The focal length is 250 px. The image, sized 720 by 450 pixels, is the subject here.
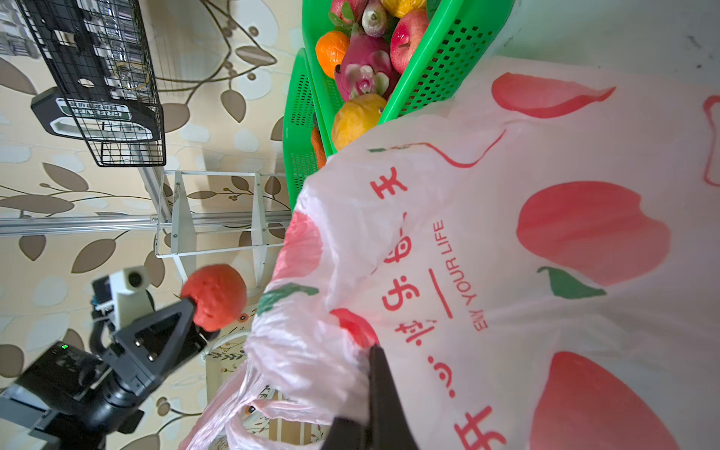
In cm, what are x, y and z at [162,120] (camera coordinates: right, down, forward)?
(-36.3, -16.0, 43.9)

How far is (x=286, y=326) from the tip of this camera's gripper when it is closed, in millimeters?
34

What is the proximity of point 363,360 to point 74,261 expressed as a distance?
1065 mm

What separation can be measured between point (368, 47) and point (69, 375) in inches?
19.79

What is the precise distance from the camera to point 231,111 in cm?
59.6

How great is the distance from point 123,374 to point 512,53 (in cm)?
50.3

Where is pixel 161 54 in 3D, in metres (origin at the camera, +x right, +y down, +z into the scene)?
(-0.385, -0.283, 0.463)

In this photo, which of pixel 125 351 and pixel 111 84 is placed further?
pixel 111 84

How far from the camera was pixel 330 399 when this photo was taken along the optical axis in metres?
0.078

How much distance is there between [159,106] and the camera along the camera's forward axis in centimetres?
40.7

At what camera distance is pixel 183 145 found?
63.6 cm

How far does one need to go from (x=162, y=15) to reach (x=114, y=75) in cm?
16.4

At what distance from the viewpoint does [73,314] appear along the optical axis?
674 millimetres

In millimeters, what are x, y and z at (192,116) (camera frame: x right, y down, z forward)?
(-409, -222, 580)

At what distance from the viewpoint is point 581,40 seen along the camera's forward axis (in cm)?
18.2

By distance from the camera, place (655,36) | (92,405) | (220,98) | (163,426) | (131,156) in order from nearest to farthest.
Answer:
(655,36)
(92,405)
(131,156)
(220,98)
(163,426)

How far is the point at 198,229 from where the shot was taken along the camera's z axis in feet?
2.917

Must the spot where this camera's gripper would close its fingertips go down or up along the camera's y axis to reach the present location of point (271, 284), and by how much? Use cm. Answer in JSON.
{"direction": "up", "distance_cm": 2.2}

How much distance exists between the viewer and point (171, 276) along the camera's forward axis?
80.0cm

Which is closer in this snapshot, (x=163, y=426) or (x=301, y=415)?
(x=301, y=415)

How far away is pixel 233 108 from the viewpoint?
1.942 ft

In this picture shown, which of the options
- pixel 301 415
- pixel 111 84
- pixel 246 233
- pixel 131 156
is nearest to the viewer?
pixel 301 415

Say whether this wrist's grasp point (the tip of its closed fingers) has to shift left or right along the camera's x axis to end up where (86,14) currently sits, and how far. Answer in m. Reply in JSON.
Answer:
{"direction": "left", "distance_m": 0.306}

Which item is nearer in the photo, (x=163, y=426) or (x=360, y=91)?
(x=360, y=91)

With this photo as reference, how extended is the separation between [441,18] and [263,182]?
31.05 inches

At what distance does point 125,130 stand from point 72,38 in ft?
0.447

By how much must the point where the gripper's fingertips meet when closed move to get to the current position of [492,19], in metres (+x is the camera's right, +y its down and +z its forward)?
(0.104, -0.208, 0.117)
